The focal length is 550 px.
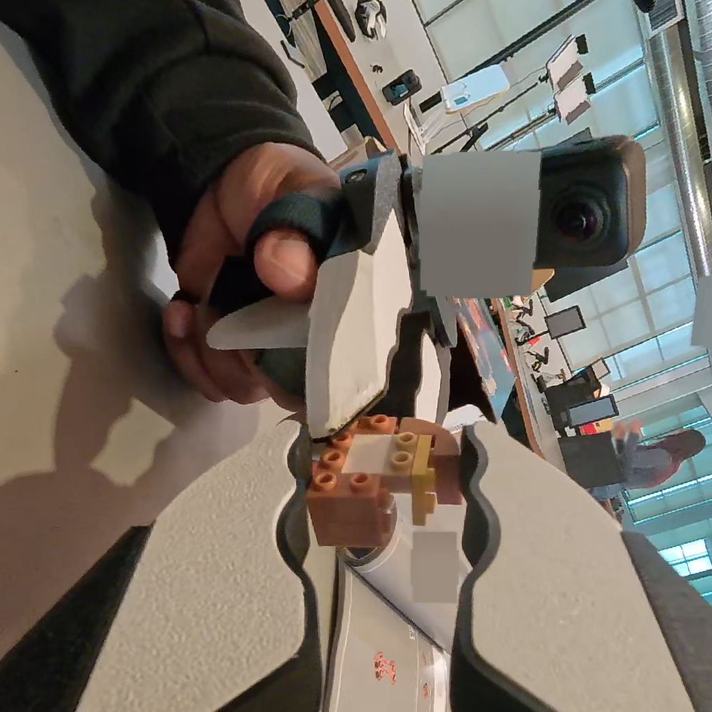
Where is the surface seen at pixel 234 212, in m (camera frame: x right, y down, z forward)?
(-0.046, -0.050, 0.237)

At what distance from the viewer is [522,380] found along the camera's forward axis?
2.832 m

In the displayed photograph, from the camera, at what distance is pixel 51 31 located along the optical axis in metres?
0.277

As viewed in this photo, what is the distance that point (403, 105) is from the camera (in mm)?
2347

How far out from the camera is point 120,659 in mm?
66

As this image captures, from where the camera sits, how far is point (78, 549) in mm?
175

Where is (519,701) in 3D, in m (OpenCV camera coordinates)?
(0.020, 0.042, 0.058)

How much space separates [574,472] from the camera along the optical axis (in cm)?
323.4

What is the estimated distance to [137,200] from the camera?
0.997ft

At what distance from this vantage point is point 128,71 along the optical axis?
0.271 meters

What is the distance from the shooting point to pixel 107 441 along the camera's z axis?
20.7 cm
